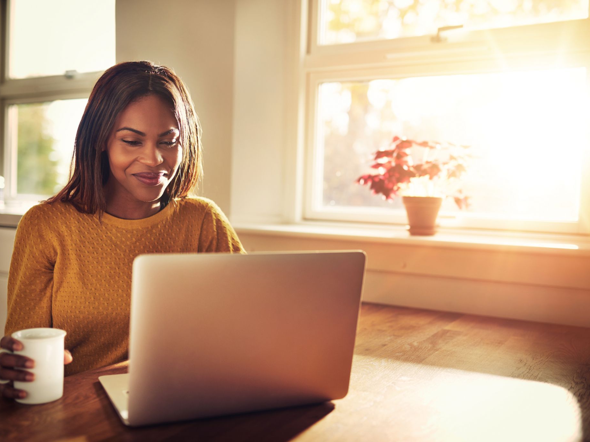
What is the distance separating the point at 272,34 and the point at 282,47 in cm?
6

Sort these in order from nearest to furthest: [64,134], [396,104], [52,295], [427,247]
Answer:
[52,295]
[427,247]
[396,104]
[64,134]

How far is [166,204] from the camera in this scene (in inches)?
52.1

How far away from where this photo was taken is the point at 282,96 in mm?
2164

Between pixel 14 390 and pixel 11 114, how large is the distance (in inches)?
111

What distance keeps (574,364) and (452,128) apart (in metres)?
1.08

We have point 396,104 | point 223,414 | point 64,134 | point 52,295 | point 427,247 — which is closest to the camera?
point 223,414

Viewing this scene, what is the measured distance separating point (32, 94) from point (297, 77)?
1.70 m

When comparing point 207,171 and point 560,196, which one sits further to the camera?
point 207,171

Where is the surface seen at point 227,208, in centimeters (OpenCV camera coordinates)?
(-27, -5, 218)

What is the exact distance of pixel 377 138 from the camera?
2.08m

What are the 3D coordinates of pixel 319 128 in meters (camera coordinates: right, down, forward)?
(0.10, -0.37, 2.19)

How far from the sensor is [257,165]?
7.20 ft

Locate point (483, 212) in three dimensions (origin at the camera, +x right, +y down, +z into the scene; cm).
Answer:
(66, -3, 194)

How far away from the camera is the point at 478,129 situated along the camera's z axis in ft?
6.36

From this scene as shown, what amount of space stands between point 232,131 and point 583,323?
137cm

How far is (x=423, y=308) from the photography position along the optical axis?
170 cm

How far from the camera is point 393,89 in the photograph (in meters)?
2.05

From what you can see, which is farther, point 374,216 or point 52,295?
point 374,216

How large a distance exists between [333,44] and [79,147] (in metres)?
1.22

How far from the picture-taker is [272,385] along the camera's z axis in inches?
28.8

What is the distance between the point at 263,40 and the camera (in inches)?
84.7

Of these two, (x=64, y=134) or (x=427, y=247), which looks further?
(x=64, y=134)
